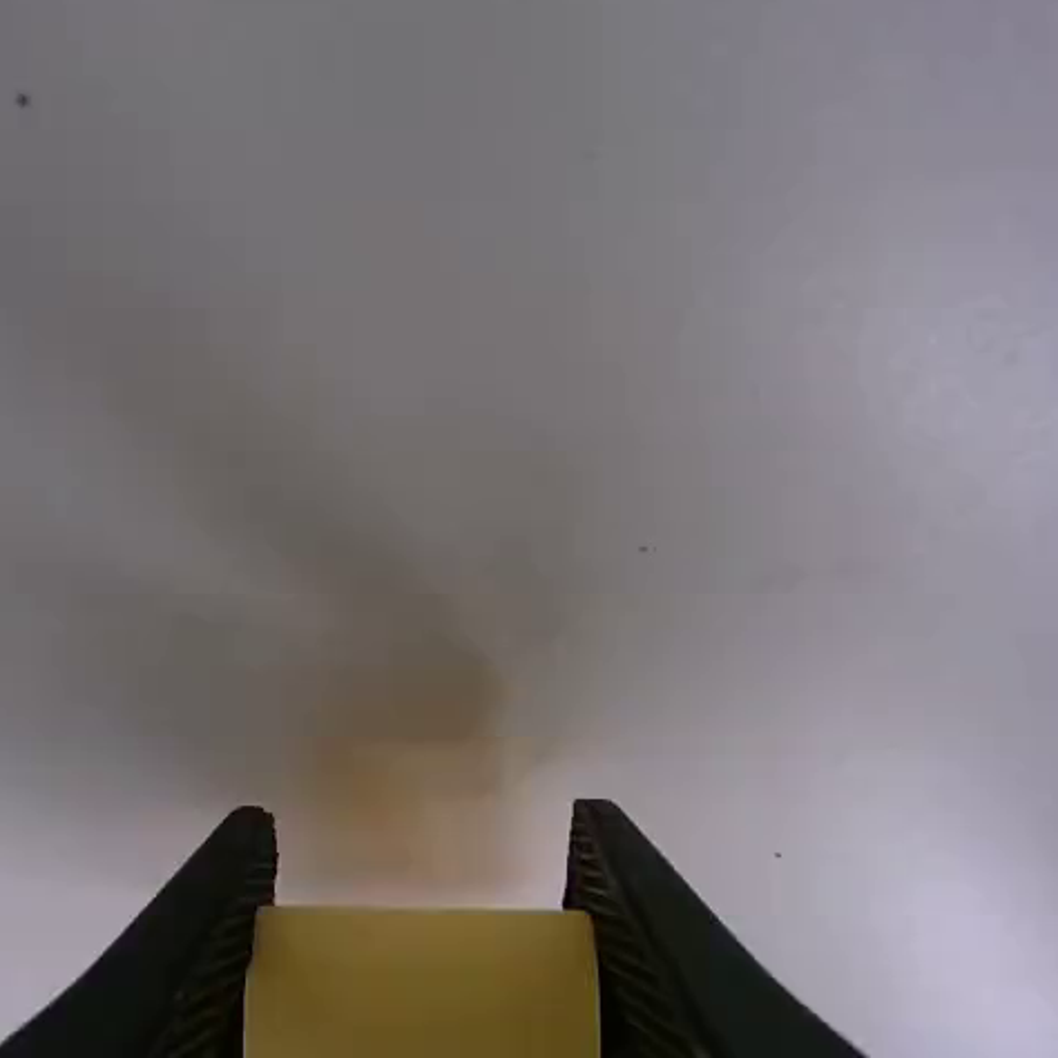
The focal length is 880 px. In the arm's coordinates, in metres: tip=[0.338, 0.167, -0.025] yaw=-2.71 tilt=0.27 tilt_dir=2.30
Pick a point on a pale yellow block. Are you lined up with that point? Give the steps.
Pale yellow block: at (347, 980)
Spot straight below the gripper: (423, 754)
Error right in the image ≈ -0.009 m
Error up in the image ≈ 0.009 m, after correcting for the viewing angle (in raw pixels, the point is below the landing spot)
Image right, in the arm's axes = (cos(yaw), sin(yaw)) = (cos(-2.71), sin(-2.71)) = (-0.908, -0.418)
Image up, in the arm's axes = (-sin(yaw), cos(yaw)) = (0.418, -0.908)
Move = error right * image right + error up * image up = -0.009 * (-0.908, -0.418) + 0.009 * (0.418, -0.908) = (0.012, -0.004) m
New position = tip + move = (0.338, 0.167) + (0.012, -0.004) = (0.350, 0.163) m
Distance to move = sqrt(0.012^2 + (-0.004)^2) = 0.013 m
Lined up (within 0.02 m)? 0.013 < 0.02, so yes
